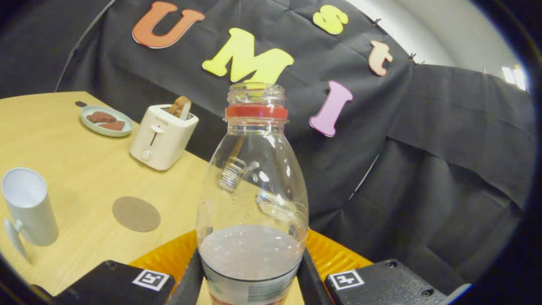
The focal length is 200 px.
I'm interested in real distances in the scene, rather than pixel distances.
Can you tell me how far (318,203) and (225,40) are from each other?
1.049 metres

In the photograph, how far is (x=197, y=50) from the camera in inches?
28.07

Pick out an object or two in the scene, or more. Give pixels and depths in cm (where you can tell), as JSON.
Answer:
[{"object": "white toaster", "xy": [162, 136], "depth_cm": 42.7}, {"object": "table", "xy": [64, 152]}, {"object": "bottle", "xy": [251, 212], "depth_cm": 8.1}, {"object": "round brown coaster", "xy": [136, 214], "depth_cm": 28.2}, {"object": "plate", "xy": [106, 120], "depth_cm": 49.1}, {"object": "white cup", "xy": [29, 206]}]

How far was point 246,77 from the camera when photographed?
2.625 feet

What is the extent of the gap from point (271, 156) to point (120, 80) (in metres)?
0.946

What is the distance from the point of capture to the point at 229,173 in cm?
8.4

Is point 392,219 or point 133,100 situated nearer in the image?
point 133,100

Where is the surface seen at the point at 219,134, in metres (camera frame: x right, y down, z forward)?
(-0.217, -0.087, 0.818)

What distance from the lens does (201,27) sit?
2.261 feet

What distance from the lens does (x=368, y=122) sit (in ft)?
3.265

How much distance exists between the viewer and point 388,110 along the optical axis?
39.85 inches

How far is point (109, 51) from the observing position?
1.882ft

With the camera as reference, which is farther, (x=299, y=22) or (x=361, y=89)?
(x=361, y=89)

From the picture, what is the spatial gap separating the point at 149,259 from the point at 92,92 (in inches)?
40.19

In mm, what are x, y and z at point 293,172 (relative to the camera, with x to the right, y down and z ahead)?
(10, 10, 91)

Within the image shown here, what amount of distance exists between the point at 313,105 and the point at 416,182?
0.693m

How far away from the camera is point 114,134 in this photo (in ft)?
1.500

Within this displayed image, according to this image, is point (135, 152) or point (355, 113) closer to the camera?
point (135, 152)
